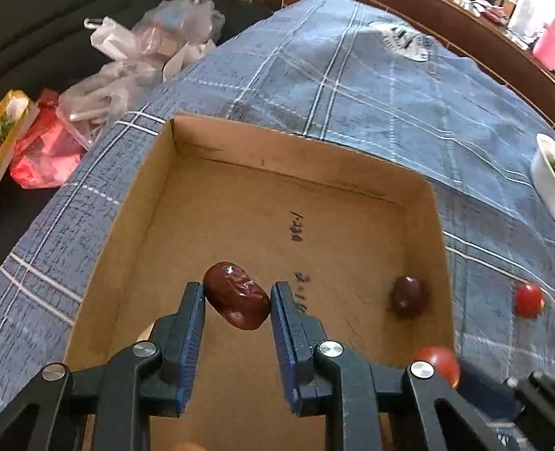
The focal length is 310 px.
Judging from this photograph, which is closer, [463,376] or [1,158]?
[463,376]

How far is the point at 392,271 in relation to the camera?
0.212 meters

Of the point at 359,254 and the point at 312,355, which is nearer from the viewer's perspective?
the point at 312,355

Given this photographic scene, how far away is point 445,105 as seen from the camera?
1.158 ft

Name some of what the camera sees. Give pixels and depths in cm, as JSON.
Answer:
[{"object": "wrinkled dark red date", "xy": [235, 301], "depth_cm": 11.6}, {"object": "cardboard tray", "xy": [301, 164], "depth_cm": 22.4}, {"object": "wooden sideboard", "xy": [424, 1], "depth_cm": 57.9}, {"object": "blue checked cloth", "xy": [376, 85], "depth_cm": 33.8}]

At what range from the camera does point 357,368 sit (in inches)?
2.86

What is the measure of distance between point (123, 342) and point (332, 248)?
147 mm

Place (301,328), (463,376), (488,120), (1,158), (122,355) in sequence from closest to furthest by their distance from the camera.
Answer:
(122,355)
(301,328)
(463,376)
(488,120)
(1,158)

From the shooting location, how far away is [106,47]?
588mm

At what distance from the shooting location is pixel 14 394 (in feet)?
0.337

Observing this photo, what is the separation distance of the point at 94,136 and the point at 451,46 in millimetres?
898

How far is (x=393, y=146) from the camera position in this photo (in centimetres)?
28.2

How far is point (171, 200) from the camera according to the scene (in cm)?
20.1

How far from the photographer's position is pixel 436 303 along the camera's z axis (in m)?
0.183

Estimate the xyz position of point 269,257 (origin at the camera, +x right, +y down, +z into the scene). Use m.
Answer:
(-0.005, 0.020, 0.196)

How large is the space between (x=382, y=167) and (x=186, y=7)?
30.43 inches

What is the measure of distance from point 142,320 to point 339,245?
13.9 centimetres

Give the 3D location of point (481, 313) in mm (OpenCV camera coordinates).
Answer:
(177, 75, 212)
